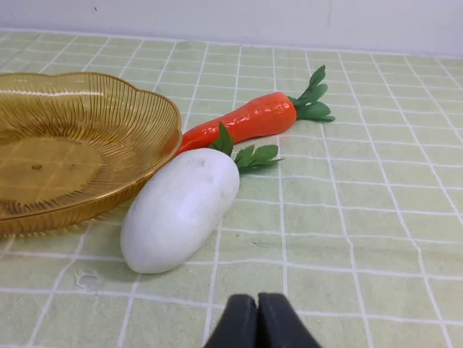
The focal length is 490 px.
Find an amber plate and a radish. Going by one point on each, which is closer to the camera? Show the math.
Amber plate: pixel (21, 152), depth ≈ 45.0 cm
Radish: pixel (184, 199), depth ≈ 32.7 cm
Comparison: 32.7 < 45.0
Answer: radish
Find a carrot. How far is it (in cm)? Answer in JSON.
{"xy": [272, 111], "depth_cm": 48.8}
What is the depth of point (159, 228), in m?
0.31
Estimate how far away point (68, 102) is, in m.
0.49
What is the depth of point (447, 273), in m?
0.35
